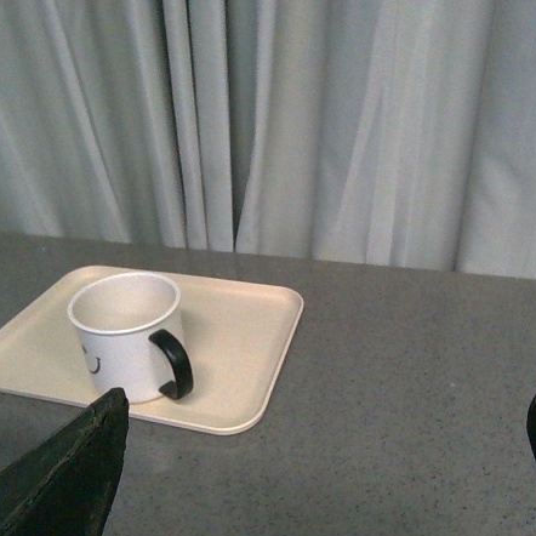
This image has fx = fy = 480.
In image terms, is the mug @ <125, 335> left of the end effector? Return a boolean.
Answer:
True
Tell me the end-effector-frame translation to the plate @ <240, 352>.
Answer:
59 millimetres to the left, 229 millimetres down, 326 millimetres forward
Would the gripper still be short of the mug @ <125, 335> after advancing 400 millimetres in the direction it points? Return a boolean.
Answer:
False
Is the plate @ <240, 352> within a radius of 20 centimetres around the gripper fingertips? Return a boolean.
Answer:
False
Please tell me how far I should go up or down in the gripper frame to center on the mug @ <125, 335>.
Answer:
150 millimetres down
